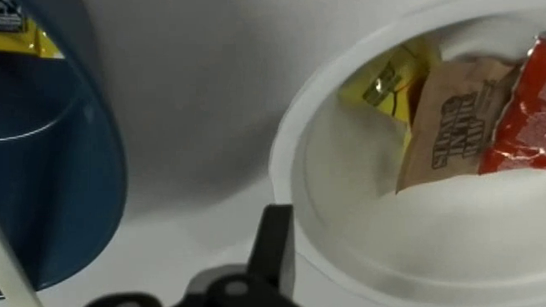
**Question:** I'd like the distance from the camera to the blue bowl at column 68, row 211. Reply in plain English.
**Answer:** The range from the camera to the blue bowl at column 68, row 211 is 23.6 centimetres.

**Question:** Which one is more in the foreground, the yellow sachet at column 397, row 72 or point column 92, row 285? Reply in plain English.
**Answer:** Measured from the camera, the closer of the yellow sachet at column 397, row 72 and point column 92, row 285 is the yellow sachet at column 397, row 72.

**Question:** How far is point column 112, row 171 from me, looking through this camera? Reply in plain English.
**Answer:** Along the camera's viewing axis, point column 112, row 171 is 19.9 centimetres out.

